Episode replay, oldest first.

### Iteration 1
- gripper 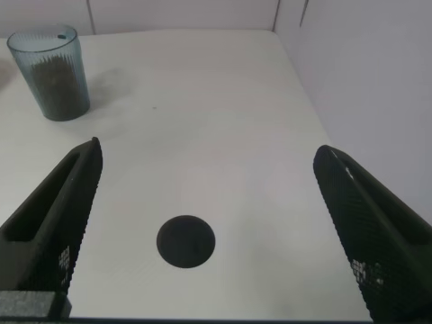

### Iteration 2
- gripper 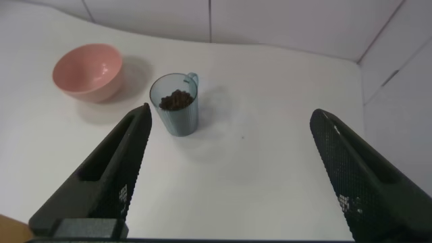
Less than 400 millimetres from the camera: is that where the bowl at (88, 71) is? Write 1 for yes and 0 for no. 0
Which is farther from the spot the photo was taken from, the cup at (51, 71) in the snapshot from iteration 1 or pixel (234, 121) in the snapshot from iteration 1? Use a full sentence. Of the two, the cup at (51, 71) in the snapshot from iteration 1 and pixel (234, 121) in the snapshot from iteration 1, the farther is pixel (234, 121) in the snapshot from iteration 1.
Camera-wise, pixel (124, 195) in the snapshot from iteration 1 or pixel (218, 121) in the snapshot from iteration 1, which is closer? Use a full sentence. Comparing pixel (124, 195) in the snapshot from iteration 1 and pixel (218, 121) in the snapshot from iteration 1, the smaller distance from the camera belongs to pixel (124, 195) in the snapshot from iteration 1.
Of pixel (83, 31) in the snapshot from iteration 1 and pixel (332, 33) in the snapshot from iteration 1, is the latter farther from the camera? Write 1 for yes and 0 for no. 0
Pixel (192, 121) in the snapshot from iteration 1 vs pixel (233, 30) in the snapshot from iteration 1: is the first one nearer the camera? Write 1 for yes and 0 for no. 1
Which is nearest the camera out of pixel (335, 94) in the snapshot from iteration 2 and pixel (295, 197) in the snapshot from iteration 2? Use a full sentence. Comparing pixel (335, 94) in the snapshot from iteration 2 and pixel (295, 197) in the snapshot from iteration 2, the smaller distance from the camera belongs to pixel (295, 197) in the snapshot from iteration 2.
